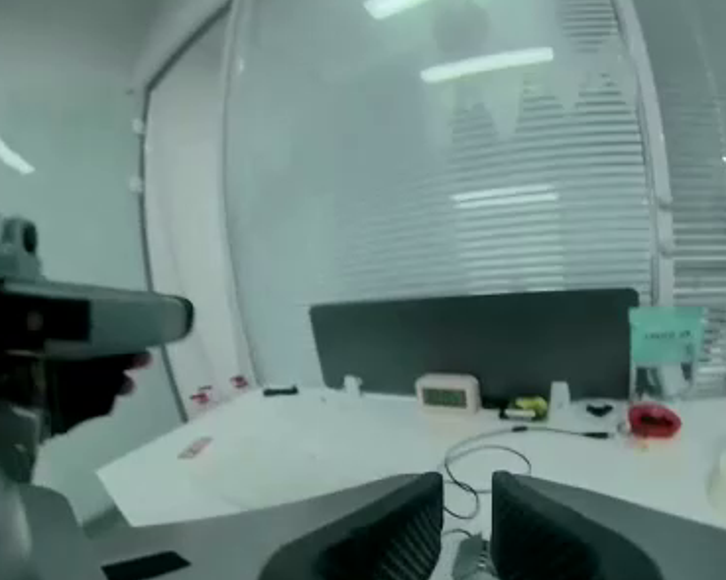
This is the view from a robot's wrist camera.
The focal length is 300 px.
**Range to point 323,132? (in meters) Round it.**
approx. 0.88 meters

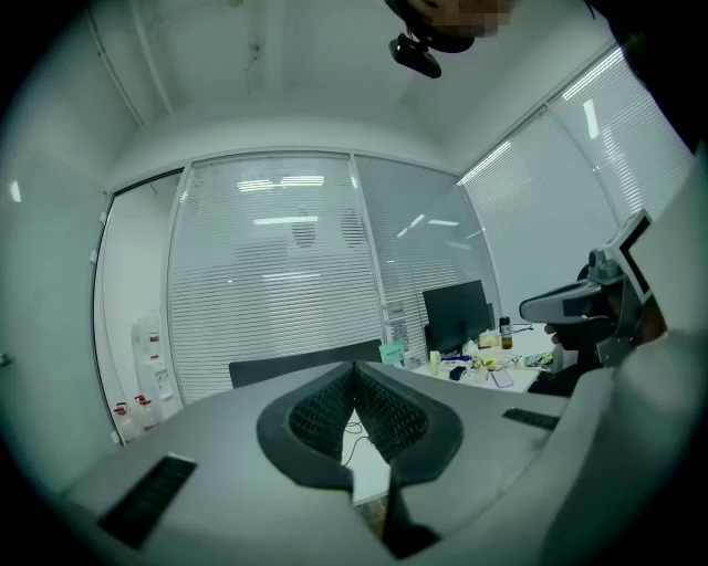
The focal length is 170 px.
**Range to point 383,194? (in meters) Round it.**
approx. 1.23 meters

